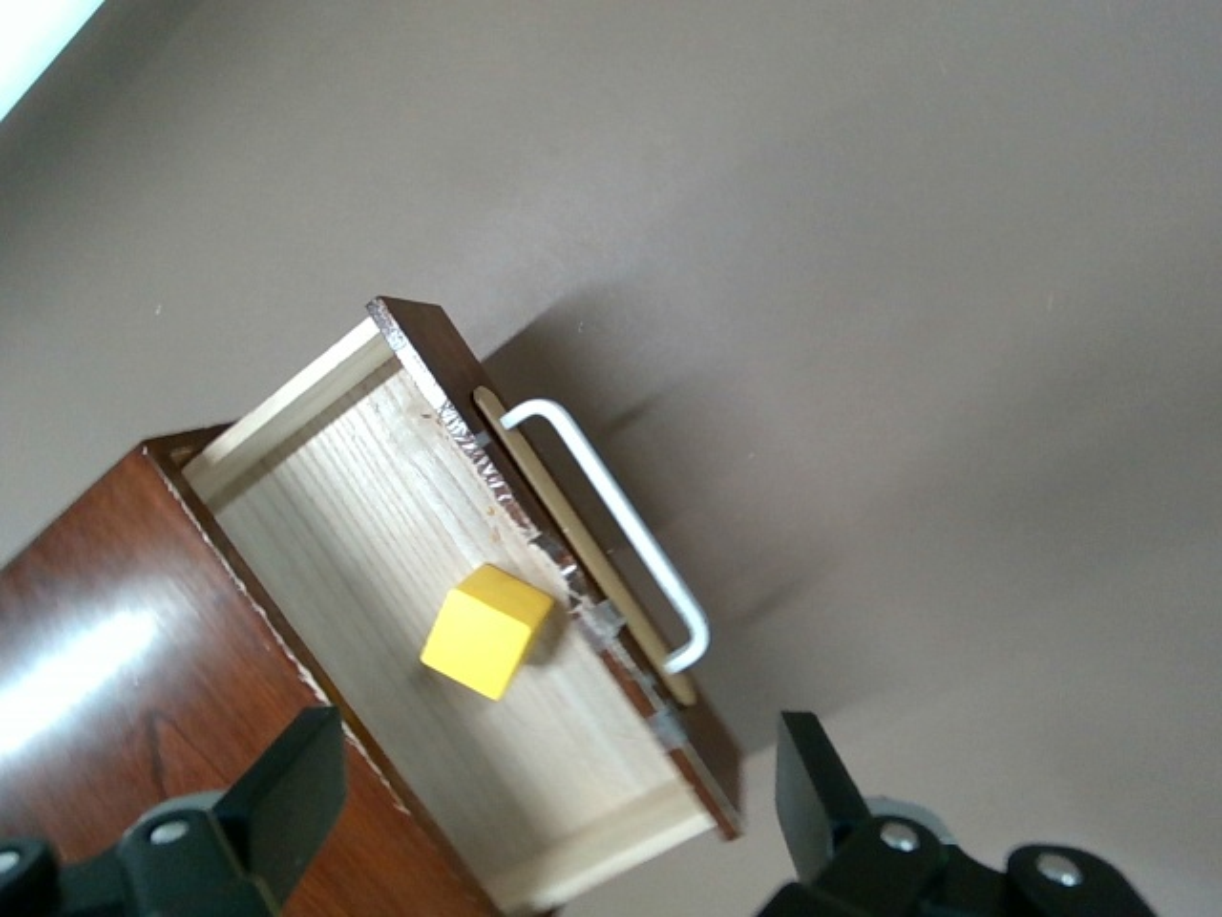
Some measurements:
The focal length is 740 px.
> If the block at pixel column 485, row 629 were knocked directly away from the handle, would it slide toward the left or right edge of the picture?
Left
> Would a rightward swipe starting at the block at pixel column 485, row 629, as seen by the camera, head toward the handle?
Yes
